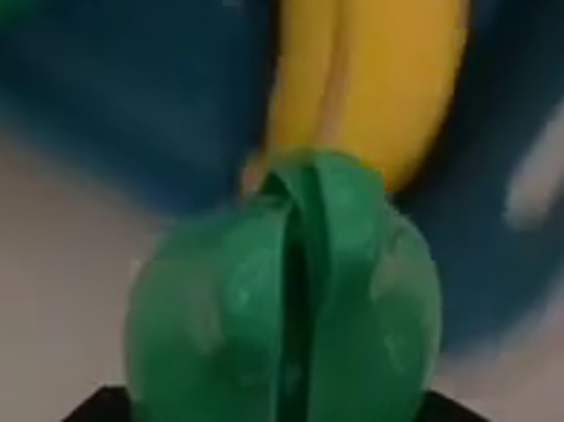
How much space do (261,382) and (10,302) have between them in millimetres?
123

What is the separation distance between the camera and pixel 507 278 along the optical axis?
164mm

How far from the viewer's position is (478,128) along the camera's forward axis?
187 mm

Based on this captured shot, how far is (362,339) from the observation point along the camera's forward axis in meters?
0.091

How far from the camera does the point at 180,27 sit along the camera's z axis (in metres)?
0.191

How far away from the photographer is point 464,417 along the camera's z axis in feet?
0.323

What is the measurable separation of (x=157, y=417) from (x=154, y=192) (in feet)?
0.342

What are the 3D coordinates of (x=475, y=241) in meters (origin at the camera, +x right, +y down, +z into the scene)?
(0.034, 0.006, 0.171)

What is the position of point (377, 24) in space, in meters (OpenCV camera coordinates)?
(0.016, -0.033, 0.171)

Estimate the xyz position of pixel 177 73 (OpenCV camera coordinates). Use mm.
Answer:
(-22, -28, 193)

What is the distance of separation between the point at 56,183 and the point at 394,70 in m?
0.073

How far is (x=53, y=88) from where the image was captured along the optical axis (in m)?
0.186

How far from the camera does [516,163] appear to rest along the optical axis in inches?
6.92

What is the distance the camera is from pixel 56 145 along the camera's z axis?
0.189m

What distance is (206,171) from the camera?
0.197 m
